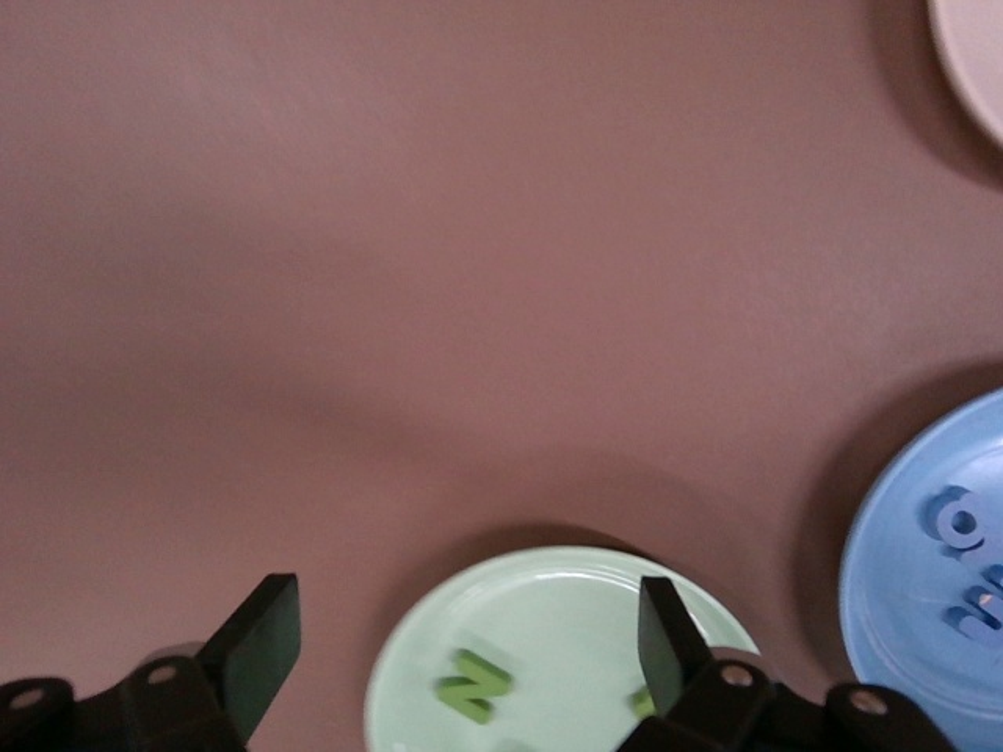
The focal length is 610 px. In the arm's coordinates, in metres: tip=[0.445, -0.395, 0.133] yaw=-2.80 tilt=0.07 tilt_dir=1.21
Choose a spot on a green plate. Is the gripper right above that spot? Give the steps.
Green plate: pixel (549, 614)
Spot straight below the gripper: (499, 469)
Offset right in the image ~ 0.024 m
Offset up in the image ~ -0.076 m
Image right, in the arm's axes = (cos(yaw), sin(yaw)) = (cos(-2.80), sin(-2.80)) = (-0.942, -0.335)
Image up, in the arm's axes = (-sin(yaw), cos(yaw)) = (0.335, -0.942)
Move = offset right * image right + offset up * image up = 0.024 * (-0.942, -0.335) + (-0.076) * (0.335, -0.942) = (-0.048, 0.064) m
New position = tip + move = (0.445, -0.395) + (-0.048, 0.064) = (0.397, -0.331) m
Length of the move = sqrt((-0.048)**2 + 0.064**2) = 0.080 m
Lined up (within 0.02 m)? 0.080 >= 0.02, so no
